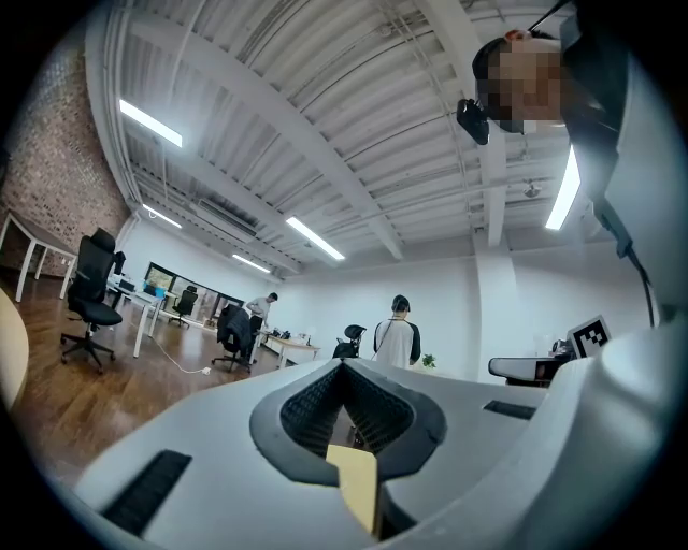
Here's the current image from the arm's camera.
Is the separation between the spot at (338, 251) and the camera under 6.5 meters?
yes

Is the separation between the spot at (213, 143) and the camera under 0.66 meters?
no

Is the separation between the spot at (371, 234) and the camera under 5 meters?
yes

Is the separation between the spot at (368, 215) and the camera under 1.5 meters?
no

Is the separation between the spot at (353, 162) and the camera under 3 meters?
yes

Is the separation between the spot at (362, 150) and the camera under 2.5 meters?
yes

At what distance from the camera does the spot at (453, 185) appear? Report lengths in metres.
1.68 meters

